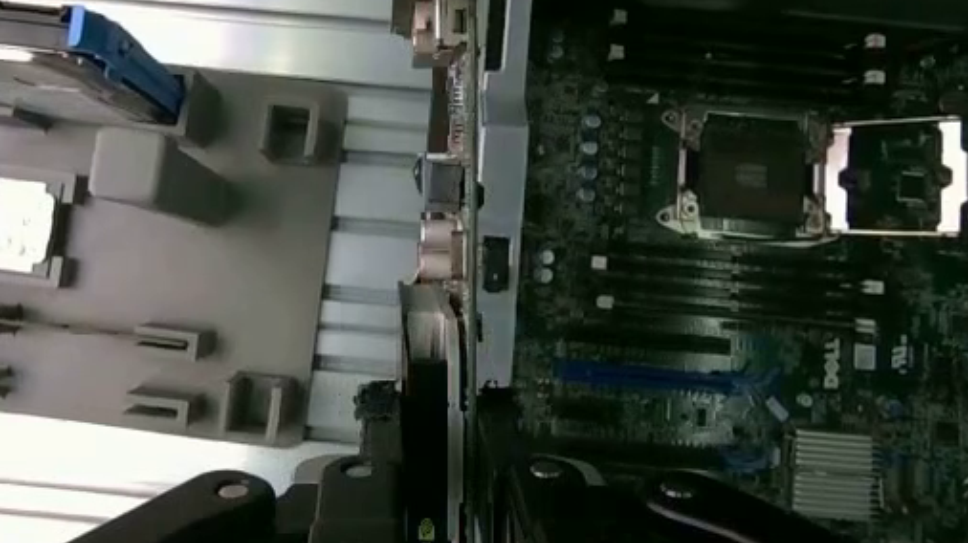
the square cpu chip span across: 6.2cm
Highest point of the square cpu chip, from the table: 2.0cm
